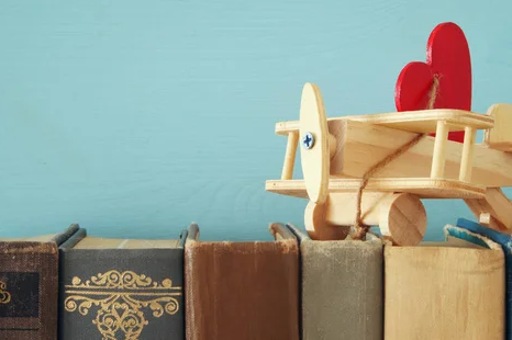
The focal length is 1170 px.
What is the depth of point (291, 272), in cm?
43.5
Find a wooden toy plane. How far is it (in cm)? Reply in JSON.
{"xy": [407, 171], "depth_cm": 45.1}
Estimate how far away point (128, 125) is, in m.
0.54
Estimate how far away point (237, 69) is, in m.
0.54
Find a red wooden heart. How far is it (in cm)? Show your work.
Location: (443, 67)
Endpoints: (424, 109), (458, 26)
Apparent span = √((458 - 424)² + (109 - 26)²) = 90 px
Real span ≈ 3.6 cm
Depth = focal length · real span / apparent span = 1170 · 3.6 / 90 = 46.8 cm
